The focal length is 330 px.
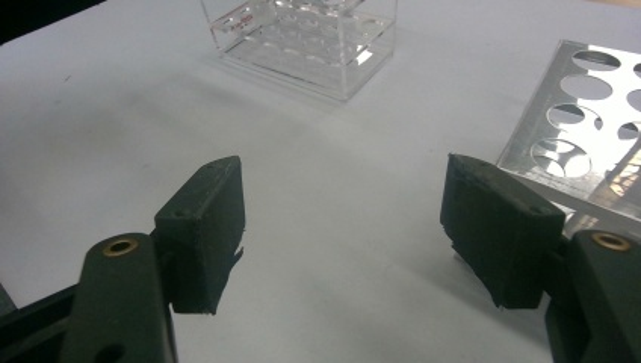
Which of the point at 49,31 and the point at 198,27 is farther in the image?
the point at 49,31

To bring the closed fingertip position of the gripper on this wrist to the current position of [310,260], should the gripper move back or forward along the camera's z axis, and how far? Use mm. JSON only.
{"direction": "forward", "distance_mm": 70}

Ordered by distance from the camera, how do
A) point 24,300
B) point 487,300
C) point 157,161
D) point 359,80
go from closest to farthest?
point 487,300 → point 24,300 → point 157,161 → point 359,80

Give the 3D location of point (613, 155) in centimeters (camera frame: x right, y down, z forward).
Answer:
(10.5, -0.9, 11.7)

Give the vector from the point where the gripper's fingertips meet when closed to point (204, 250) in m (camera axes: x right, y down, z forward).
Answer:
(-0.034, 0.009, -0.041)

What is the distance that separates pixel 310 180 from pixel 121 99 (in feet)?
0.683

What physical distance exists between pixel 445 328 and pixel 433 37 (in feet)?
0.877

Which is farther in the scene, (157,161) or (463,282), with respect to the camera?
(157,161)

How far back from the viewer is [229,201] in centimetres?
8.7

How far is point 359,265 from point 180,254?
123mm

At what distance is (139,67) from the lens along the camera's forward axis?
33.3cm

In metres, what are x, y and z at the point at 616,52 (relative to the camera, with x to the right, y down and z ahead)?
(0.139, -0.061, 0.154)

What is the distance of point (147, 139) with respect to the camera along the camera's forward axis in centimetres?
26.2

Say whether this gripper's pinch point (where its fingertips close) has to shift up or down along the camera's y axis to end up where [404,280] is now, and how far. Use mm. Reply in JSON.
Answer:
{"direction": "down", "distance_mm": 45}

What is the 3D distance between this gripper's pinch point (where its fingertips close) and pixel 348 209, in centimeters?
9.0

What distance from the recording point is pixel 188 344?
0.162 m

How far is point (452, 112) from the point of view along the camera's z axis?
0.246 m

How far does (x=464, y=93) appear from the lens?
25.9cm

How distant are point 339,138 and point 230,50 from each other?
171 mm

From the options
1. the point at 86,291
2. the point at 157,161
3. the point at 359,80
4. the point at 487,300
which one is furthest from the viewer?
the point at 359,80

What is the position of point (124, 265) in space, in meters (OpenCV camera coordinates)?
(-0.037, 0.016, 0.062)

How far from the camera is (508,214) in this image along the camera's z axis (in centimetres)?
7.4

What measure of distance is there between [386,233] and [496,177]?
0.357 feet

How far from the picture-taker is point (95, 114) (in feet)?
0.950

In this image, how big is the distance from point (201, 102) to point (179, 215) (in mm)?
238

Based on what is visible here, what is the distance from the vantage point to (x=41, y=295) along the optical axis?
0.185 meters

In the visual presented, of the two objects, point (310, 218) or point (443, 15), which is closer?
point (310, 218)
